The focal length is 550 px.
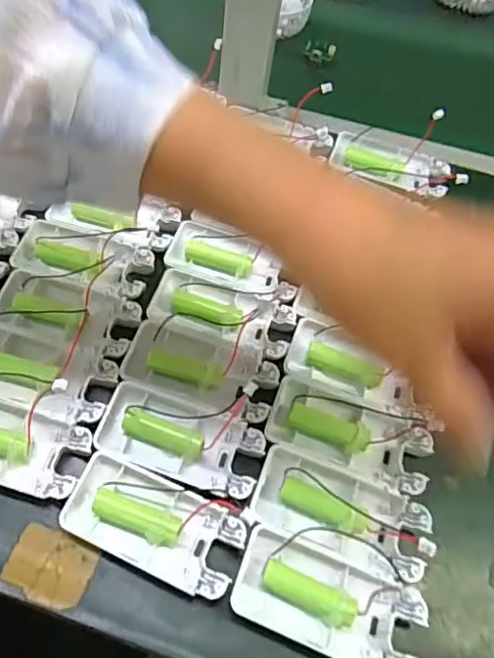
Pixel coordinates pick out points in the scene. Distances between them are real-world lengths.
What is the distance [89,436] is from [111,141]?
0.587 feet

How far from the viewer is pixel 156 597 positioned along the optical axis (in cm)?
29.1

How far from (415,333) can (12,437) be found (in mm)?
230

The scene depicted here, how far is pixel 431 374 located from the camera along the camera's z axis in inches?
8.22

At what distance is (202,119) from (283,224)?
0.049m

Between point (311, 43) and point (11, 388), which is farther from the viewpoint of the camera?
point (311, 43)

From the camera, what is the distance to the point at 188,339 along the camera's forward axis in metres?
0.356

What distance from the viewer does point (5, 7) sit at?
188 millimetres

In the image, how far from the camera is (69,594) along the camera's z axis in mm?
284

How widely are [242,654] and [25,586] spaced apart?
11.6 centimetres

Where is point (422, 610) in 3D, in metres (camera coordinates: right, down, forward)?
(0.088, 0.143, 0.294)

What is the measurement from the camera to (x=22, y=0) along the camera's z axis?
18.9 centimetres

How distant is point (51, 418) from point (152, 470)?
0.222 feet

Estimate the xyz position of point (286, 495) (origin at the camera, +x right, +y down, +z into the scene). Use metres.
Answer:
(0.021, 0.093, 0.315)

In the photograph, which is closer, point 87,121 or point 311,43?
point 87,121

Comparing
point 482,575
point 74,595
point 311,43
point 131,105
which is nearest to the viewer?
point 131,105

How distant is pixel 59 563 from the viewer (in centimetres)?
29.2

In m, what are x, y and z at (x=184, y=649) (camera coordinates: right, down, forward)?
(-0.032, 0.161, 0.282)

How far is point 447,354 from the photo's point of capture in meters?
0.205

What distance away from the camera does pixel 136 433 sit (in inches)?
12.75

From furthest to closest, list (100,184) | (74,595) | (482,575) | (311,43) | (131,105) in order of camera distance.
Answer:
(311,43) → (482,575) → (74,595) → (100,184) → (131,105)

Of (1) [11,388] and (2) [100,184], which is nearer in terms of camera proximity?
(2) [100,184]

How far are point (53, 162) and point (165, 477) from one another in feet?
0.597
